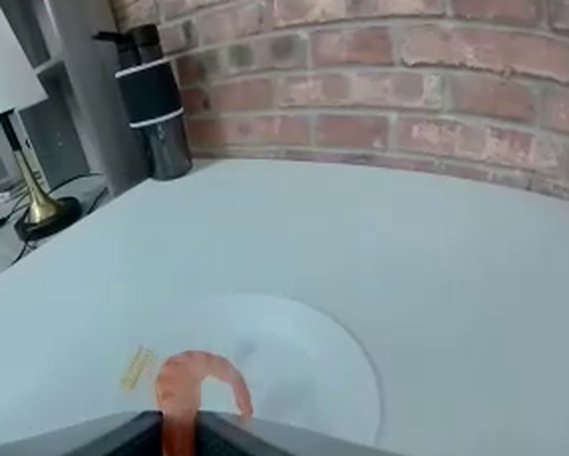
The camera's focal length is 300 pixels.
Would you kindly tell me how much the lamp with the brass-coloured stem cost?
I'm sorry, but the lamp's price can't be told from the photo.

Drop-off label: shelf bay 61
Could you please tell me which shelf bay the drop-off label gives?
Shelf bay 61.

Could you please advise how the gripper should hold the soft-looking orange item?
Gently, with a light grip.

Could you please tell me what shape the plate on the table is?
The plate is round.

camera to point (221, 218) distance pls
Tell me briefly.
The z-distance from the camera to point (221, 218) is 0.350 meters.

Please tell me the depth of the orange curled shrimp at (193, 387) as seen from the camera. Answer in a sentence.
The orange curled shrimp at (193, 387) appears at a camera distance of 0.111 meters.

